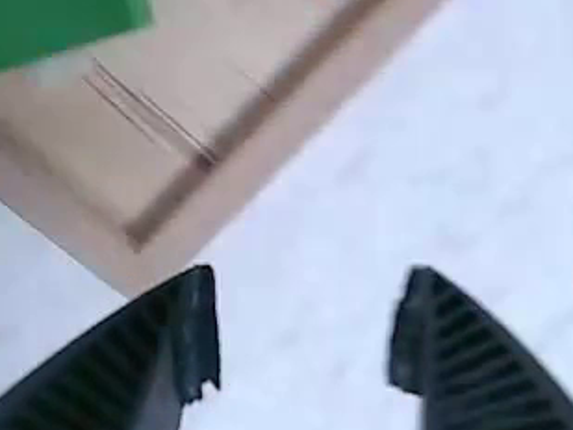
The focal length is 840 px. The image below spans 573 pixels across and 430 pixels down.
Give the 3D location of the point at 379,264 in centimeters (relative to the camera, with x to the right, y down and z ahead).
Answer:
(2.2, 1.2, 20.7)

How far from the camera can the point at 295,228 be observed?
0.659 ft

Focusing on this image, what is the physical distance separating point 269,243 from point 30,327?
2.41 inches

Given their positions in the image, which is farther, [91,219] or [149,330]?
[91,219]

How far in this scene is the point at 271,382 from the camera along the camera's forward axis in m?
0.216

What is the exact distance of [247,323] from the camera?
0.685 ft

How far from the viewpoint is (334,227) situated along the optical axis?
202 mm

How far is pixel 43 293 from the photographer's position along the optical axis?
19.9 cm

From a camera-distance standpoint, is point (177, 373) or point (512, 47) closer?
point (177, 373)

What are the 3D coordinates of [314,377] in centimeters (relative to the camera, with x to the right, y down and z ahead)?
(0.7, 4.1, 21.6)

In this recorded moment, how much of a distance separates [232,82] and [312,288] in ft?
0.181

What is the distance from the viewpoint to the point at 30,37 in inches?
6.88

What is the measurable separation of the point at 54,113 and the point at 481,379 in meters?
0.116

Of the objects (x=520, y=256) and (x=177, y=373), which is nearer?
(x=177, y=373)

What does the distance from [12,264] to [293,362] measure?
73mm

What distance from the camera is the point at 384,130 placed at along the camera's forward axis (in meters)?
0.195

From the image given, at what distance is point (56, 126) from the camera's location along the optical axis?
0.606ft
